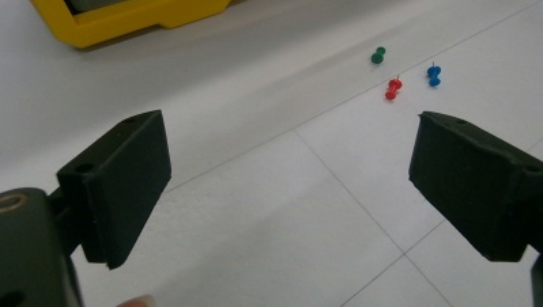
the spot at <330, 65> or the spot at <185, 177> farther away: The spot at <330, 65>
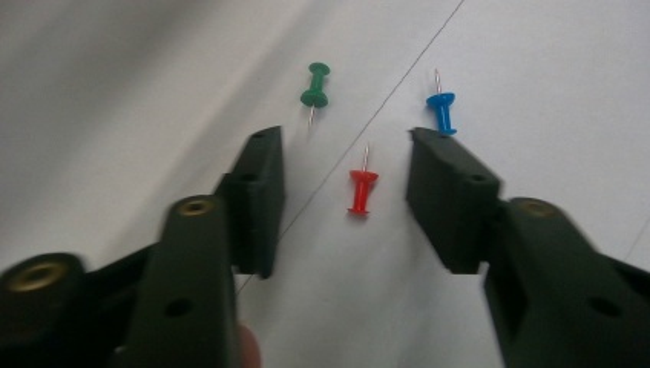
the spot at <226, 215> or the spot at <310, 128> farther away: The spot at <310, 128>
